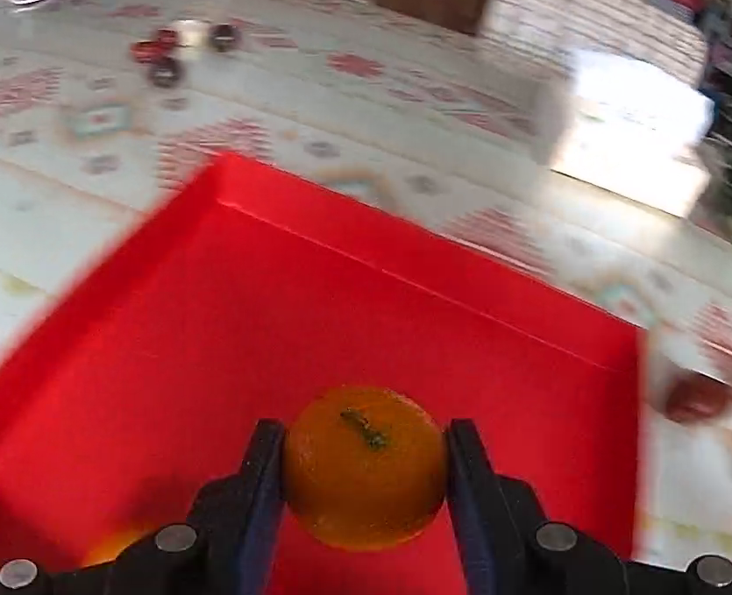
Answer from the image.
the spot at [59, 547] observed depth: 14.7 cm.
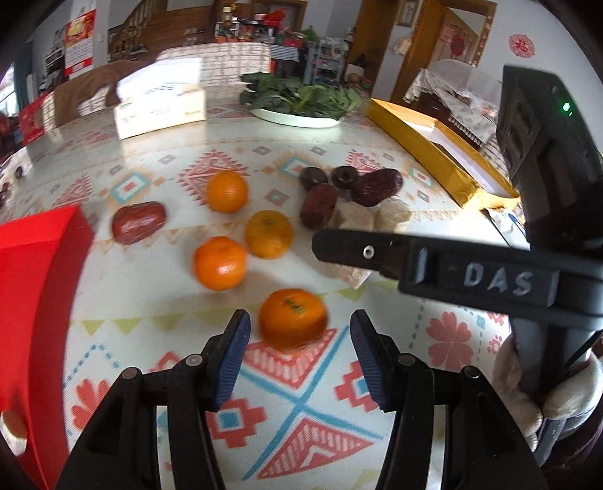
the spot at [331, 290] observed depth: 15.5 cm.
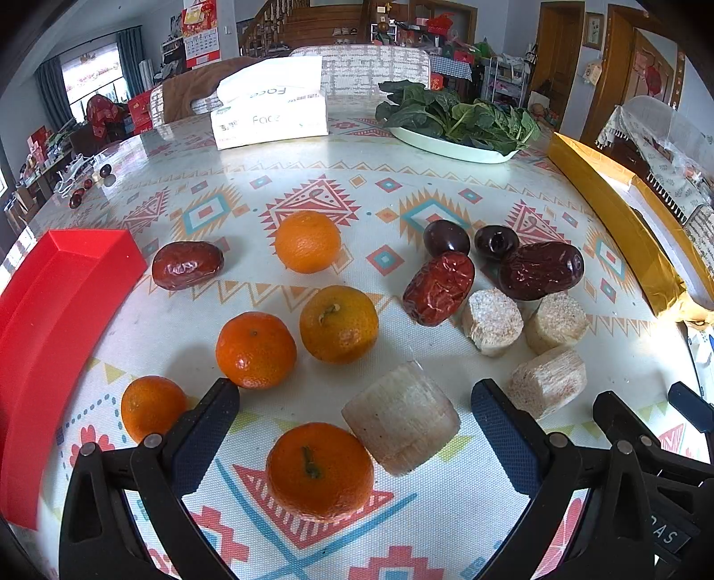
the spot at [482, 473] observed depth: 9.0 cm.
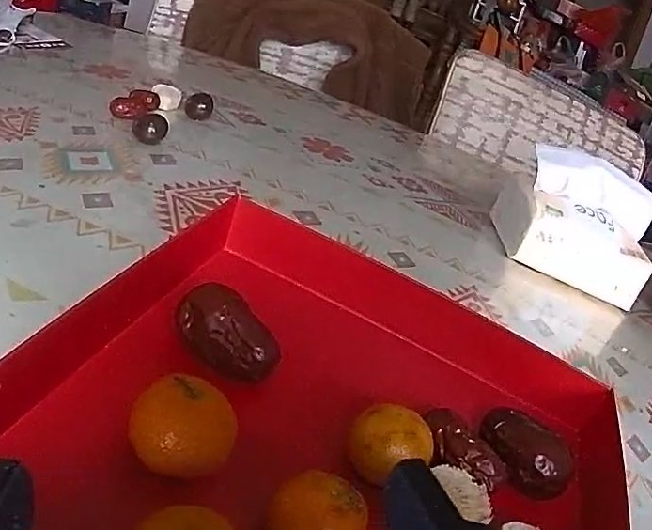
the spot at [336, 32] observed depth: 90.1 cm.
